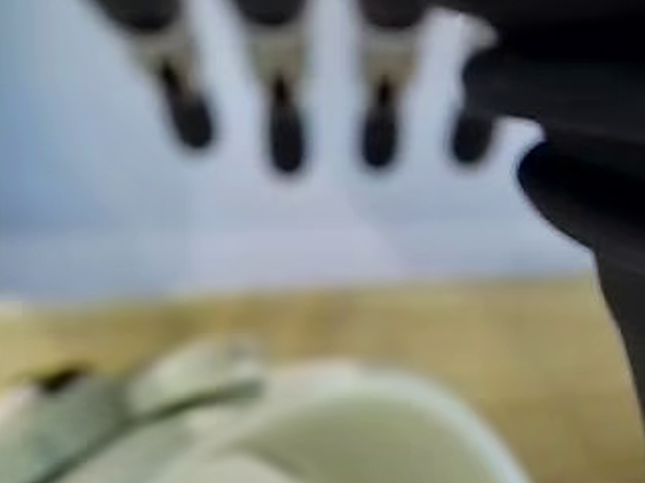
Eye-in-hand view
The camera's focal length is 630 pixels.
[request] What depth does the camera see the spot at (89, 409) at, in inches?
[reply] Around 5.2 in.
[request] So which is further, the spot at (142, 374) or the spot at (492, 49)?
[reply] The spot at (142, 374).
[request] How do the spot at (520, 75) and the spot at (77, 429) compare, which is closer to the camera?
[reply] The spot at (520, 75).
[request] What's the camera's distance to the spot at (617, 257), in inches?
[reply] Around 2.9 in.
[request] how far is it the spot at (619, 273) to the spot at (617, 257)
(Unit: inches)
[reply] Around 0.4 in.
